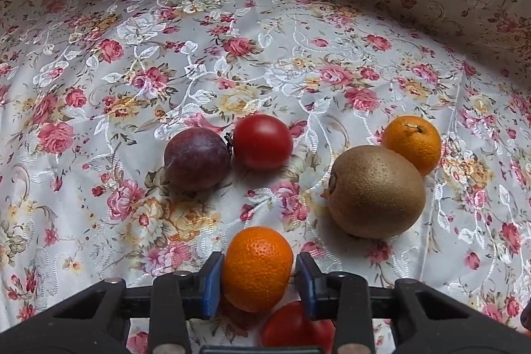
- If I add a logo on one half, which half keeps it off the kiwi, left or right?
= left
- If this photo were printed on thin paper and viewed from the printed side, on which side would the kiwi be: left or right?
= right
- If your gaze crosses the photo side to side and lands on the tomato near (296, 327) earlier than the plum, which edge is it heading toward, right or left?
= left
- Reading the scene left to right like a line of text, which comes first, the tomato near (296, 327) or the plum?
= the plum
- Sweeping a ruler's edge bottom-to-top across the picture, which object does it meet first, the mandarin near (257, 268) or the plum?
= the mandarin
